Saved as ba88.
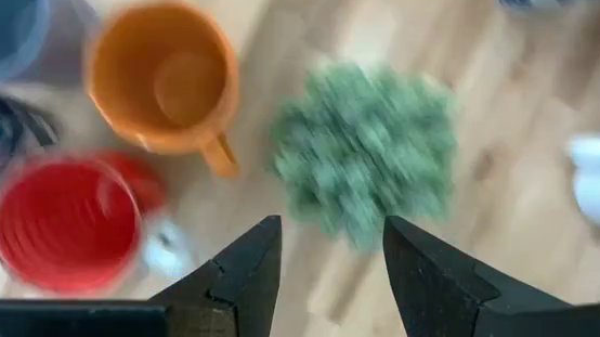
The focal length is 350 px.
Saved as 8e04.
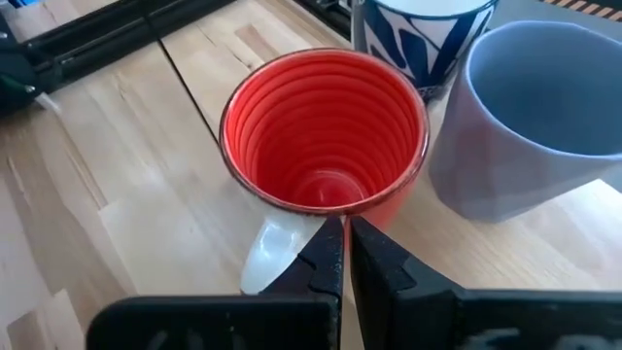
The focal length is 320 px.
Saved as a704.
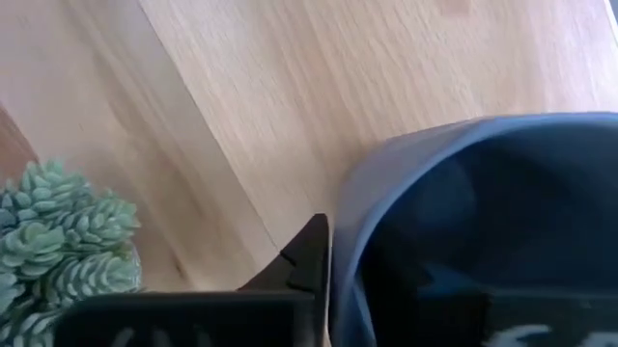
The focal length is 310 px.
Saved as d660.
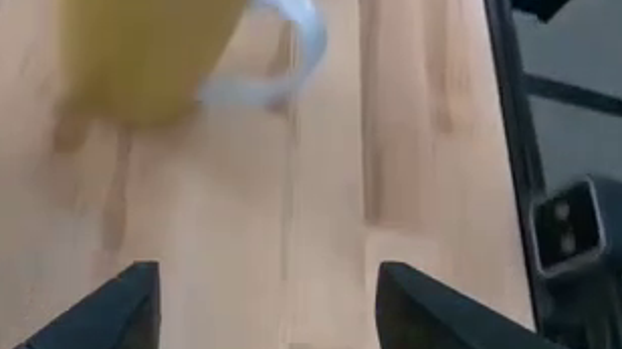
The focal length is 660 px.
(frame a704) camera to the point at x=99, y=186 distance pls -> Approximately 20 centimeters
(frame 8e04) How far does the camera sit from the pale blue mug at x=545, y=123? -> Approximately 20 centimeters
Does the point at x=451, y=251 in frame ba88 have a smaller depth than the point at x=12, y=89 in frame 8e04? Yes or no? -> Yes
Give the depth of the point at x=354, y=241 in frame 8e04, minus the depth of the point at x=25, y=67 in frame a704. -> -10 centimeters
